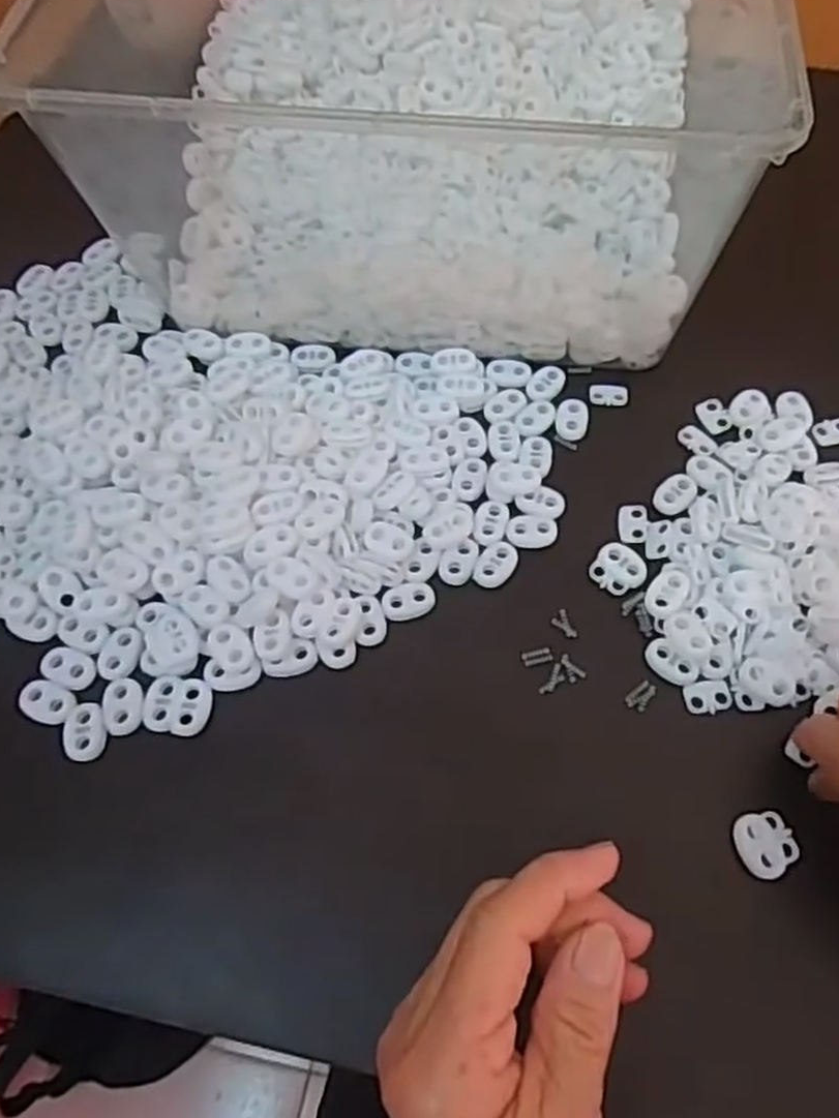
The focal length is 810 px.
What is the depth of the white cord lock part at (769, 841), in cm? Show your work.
Opposite edges: (766, 810), (766, 881)
Real size ≈ 2.6 cm
Apparent size = 881 − 810 = 71 px
Distance from the camera = focal length × real size ÷ apparent size = 810 × 2.6 ÷ 71 = 29.7 cm
